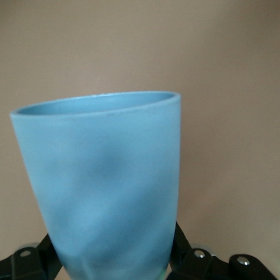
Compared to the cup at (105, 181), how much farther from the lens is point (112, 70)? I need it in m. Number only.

0.341

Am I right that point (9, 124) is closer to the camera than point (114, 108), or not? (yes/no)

No.

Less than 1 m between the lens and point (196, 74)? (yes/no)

Yes.

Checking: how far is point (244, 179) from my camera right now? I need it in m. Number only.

0.476

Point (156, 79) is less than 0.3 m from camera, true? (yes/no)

No.

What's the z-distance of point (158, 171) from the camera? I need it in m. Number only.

0.097

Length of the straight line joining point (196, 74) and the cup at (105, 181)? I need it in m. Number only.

0.405

